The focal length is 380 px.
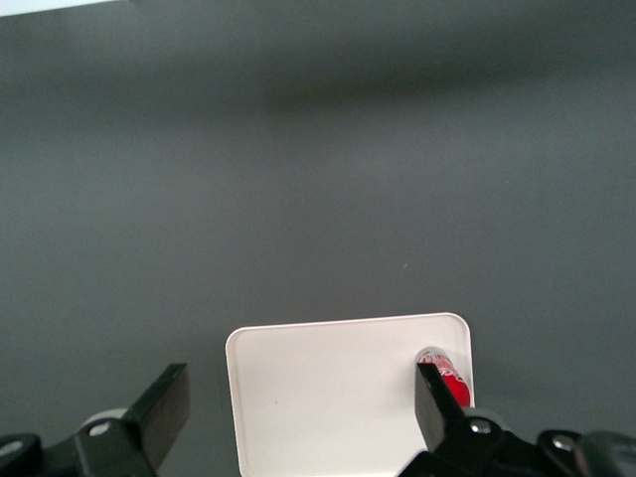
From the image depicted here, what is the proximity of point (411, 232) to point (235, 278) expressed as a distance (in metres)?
0.288

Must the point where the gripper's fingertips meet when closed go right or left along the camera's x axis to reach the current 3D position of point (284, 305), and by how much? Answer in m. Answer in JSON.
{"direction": "left", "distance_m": 0.050}

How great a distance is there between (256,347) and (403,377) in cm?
23.8

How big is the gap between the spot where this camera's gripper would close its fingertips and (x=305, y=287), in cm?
45.1

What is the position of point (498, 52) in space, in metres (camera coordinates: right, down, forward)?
(0.265, -0.282, 0.571)

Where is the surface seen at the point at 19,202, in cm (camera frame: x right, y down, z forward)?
(-49.8, -6.1, 62.3)

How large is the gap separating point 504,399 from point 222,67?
0.684m

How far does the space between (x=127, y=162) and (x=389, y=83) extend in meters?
0.430

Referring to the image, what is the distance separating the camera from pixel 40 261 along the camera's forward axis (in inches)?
24.68

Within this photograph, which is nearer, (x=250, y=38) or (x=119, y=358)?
(x=250, y=38)

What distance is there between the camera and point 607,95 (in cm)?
56.6

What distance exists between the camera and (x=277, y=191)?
60.0 centimetres

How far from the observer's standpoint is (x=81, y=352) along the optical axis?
2.072 feet

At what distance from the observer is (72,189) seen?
618 millimetres

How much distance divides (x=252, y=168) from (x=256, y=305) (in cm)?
21.7

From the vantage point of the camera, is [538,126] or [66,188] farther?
[66,188]

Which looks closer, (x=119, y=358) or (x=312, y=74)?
(x=312, y=74)

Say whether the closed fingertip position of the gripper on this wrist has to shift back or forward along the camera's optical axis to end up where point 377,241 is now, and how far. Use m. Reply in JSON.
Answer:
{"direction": "forward", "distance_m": 0.441}

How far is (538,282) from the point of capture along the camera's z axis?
23.06 inches

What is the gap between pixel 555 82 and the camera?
22.42 inches

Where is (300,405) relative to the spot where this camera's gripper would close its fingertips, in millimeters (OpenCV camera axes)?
(-26, 216, 460)

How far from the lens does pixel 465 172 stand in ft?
1.913

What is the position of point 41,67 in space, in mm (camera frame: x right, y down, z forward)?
(-452, -277, 609)

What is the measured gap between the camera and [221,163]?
1.977 ft

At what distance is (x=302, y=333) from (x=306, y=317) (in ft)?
0.086
